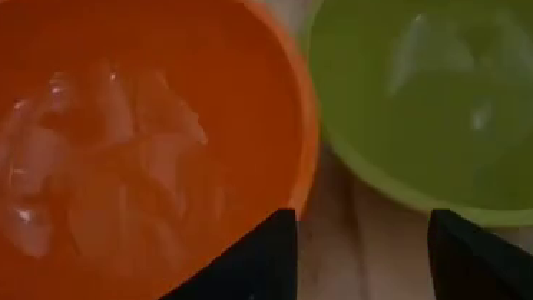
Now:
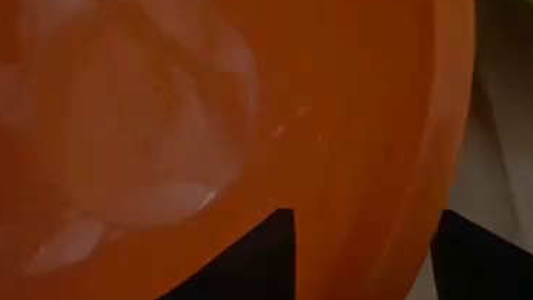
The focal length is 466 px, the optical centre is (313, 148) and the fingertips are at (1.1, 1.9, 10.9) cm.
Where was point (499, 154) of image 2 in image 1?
[363, 265]
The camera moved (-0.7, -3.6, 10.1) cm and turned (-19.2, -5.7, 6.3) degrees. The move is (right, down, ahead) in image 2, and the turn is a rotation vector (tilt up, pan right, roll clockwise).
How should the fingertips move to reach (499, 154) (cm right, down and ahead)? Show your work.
Same point in image 1: (363, 265)
Lens distortion: small
Corrected for the turn = (363, 265) rotated by (19.2, 5.7, -6.3) degrees = (413, 98)
Shift in x = 413 - 499 = -86 px
Pixels from centre = 413 - 313 = 100 px
Depth = (focal length * move right - pixels from centre * move ahead) / shift = (466 * (-0.7) - 100 * 10.1) / (-86) = (-326.2 - 1010) / (-86) = -1336.2 / (-86) = 15.5 cm
Right of the camera = (x - centre x) * depth / focal length = (499 - 313) * 15.5 / 466 = 6.2 cm
Down from the camera = (y - centre y) * depth / focal length = (154 - 148) * 15.5 / 466 = 0.2 cm
Offset = (right, down, depth) - fingertips = (6.2, 0.2, 15.5) - (1.1, 1.9, 10.9) = (5.1, -1.7, 4.6) cm
Between the fingers? no
